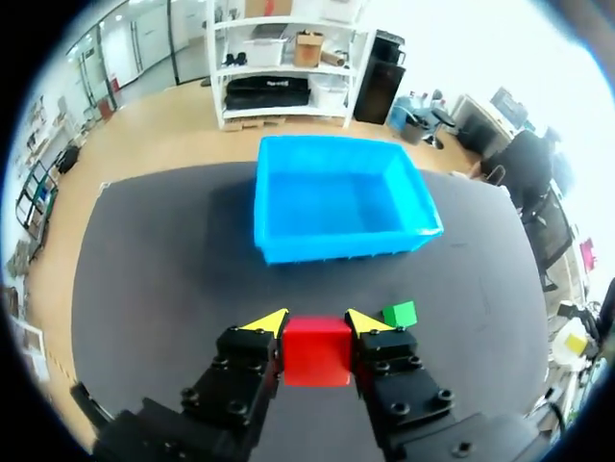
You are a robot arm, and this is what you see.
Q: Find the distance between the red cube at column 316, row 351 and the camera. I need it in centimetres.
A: 8.3 centimetres
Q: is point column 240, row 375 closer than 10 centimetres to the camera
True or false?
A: true
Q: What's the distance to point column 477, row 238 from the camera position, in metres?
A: 0.325 metres
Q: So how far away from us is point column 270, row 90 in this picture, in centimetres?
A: 128.9 centimetres
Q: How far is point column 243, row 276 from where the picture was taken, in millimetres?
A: 238 millimetres
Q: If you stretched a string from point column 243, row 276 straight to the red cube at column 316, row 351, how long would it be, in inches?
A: 7.1 inches
